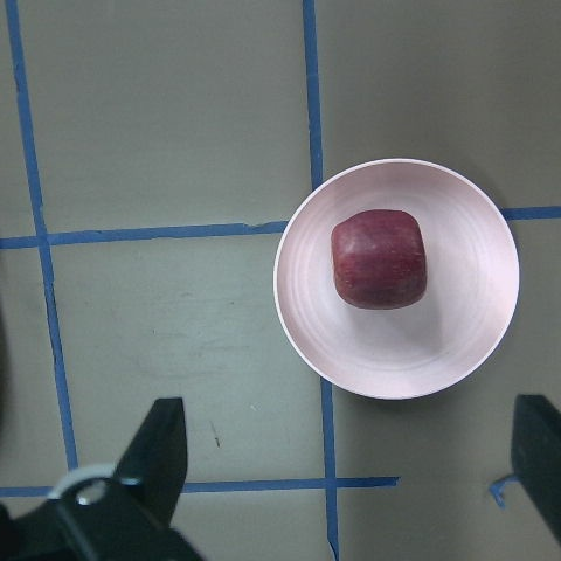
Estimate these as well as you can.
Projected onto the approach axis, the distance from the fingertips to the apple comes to 23.2 centimetres.
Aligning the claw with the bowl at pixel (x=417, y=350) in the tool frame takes 7.5 centimetres to the right and 8.6 centimetres down.
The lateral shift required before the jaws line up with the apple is 3.2 centimetres to the right.
